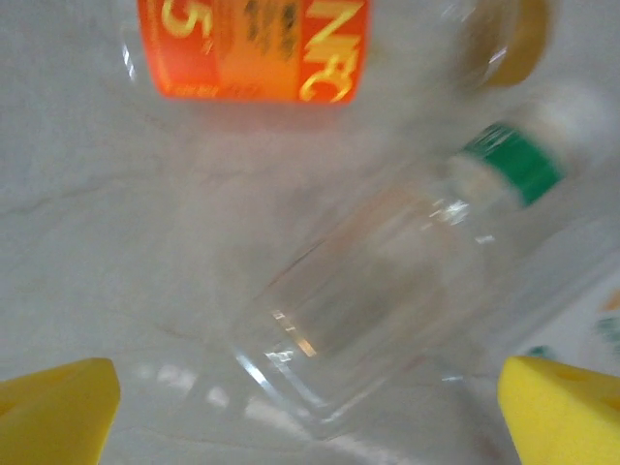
Operator: Quick check: fingertips to the orange-label bottle located at [281, 50], along the approach axis, how far in m? Answer in JSON.
Robot: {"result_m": 0.075}
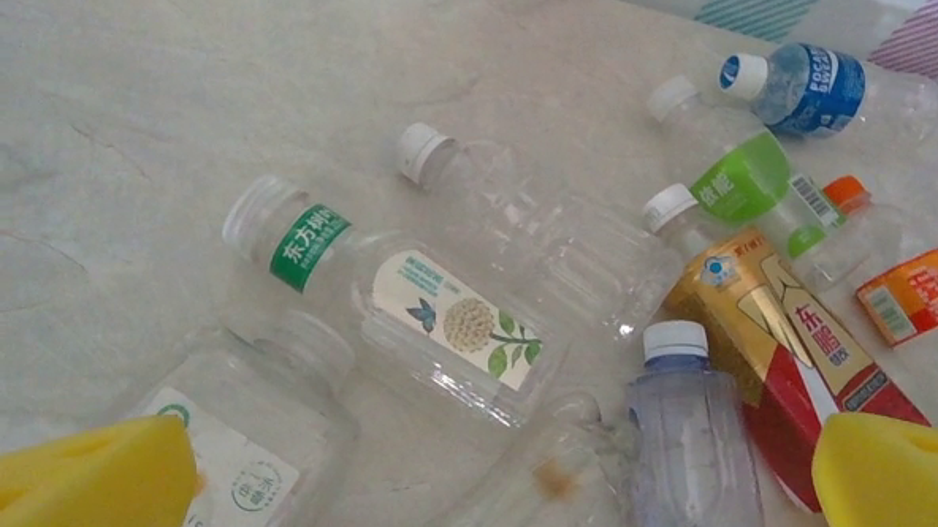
Operator: Quick check: fingertips to the blue-labelled bottle located at [815, 92], along the approach axis, how far in m? Answer in JSON.
Robot: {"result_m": 0.351}
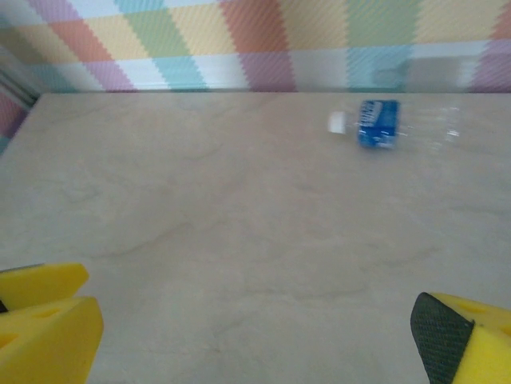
Operator: Quick check: fingertips to the white cap located at [338, 118], along the approach axis, how far in m? Answer in JSON.
Robot: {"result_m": 0.377}
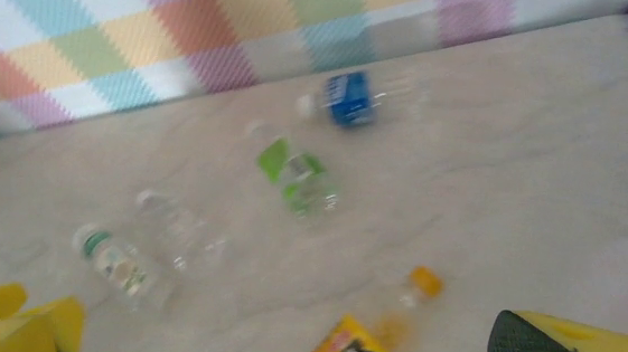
Operator: Quick check: fingertips to the bottle located at [288, 167], along the approach axis, how far in m? Answer in JSON.
Robot: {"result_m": 0.386}
